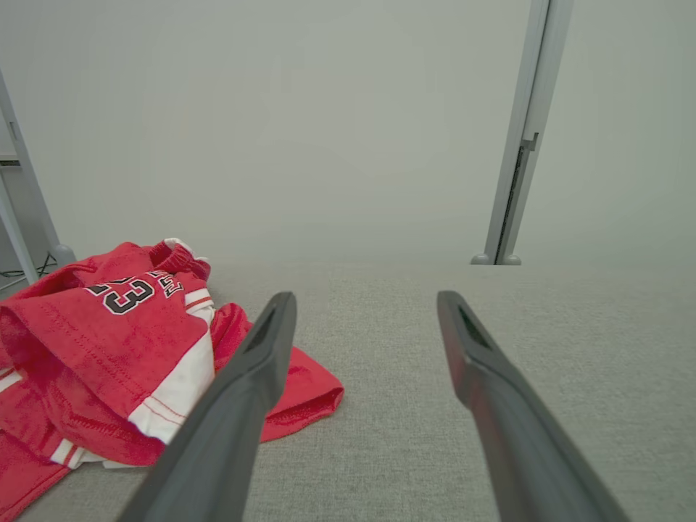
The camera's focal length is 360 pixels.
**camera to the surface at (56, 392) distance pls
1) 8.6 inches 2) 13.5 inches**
1

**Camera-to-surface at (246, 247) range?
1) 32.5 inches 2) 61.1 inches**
1

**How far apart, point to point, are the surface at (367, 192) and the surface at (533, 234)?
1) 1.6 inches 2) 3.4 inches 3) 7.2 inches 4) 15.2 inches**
4

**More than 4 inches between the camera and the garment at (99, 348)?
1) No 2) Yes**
2

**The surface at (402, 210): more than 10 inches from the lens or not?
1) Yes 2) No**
1

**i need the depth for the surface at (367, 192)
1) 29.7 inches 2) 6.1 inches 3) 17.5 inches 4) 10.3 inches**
1

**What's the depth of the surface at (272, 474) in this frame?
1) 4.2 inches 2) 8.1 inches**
2

